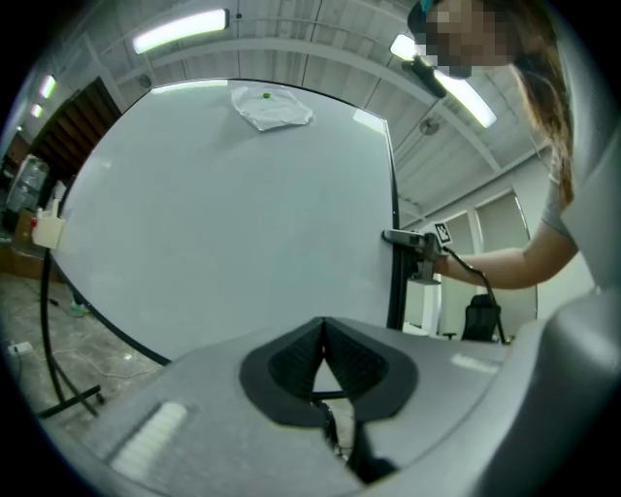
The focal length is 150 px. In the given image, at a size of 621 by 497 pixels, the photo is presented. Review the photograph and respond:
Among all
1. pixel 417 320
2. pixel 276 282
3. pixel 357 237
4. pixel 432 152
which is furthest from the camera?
pixel 417 320

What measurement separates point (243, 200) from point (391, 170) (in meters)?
0.38

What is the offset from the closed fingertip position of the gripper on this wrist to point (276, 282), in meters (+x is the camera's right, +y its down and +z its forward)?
(-0.069, 0.004, 0.106)

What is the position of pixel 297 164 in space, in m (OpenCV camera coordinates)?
(-0.038, -0.168, 0.279)

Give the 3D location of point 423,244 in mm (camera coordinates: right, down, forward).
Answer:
(234, -4, 277)

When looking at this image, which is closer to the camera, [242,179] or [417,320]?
[242,179]

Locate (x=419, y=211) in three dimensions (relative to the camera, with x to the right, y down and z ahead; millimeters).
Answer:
(1963, -657, 2396)

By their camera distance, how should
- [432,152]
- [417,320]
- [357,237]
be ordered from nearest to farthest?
1. [357,237]
2. [432,152]
3. [417,320]

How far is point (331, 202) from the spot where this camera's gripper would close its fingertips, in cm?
21.6

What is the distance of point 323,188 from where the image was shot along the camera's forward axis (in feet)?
0.91

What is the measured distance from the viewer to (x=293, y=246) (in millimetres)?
235

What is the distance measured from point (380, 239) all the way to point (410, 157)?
2016mm

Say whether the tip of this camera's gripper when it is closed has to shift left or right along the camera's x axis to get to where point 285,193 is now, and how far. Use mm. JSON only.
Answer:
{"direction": "left", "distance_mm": 62}

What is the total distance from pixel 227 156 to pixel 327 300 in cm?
34.2

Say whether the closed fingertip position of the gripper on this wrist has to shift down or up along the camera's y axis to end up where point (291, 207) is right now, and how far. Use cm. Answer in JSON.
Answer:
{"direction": "up", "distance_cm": 12.2}

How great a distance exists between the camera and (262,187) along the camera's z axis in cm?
24.8

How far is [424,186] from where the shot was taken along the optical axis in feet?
6.34

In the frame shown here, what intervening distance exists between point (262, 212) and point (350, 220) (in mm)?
164

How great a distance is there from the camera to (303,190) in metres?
0.27

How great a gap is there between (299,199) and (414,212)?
2.91 meters

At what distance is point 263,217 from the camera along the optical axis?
0.23m

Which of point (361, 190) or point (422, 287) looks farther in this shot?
point (422, 287)

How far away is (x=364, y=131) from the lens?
14.47 inches

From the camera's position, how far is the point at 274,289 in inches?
8.41

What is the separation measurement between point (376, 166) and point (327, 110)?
0.26m

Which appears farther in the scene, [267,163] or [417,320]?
[417,320]

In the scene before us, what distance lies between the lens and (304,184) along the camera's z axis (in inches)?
10.59
